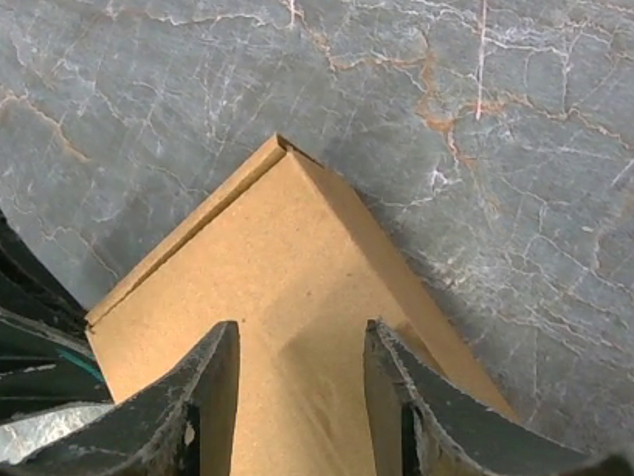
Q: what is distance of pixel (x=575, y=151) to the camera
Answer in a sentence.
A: By my estimate, pixel (x=575, y=151) is 19.1 cm from the camera.
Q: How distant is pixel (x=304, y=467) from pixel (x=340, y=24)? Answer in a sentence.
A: The actual distance between pixel (x=340, y=24) and pixel (x=304, y=467) is close to 16.6 cm.
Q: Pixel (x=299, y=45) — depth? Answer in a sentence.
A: The camera sees pixel (x=299, y=45) at a depth of 24.5 cm.
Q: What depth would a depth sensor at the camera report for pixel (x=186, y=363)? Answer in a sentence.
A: The estimated depth of pixel (x=186, y=363) from the camera is 11.4 cm.
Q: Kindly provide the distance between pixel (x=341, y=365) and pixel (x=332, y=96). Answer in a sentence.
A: Pixel (x=341, y=365) and pixel (x=332, y=96) sit about 11.7 cm from each other.
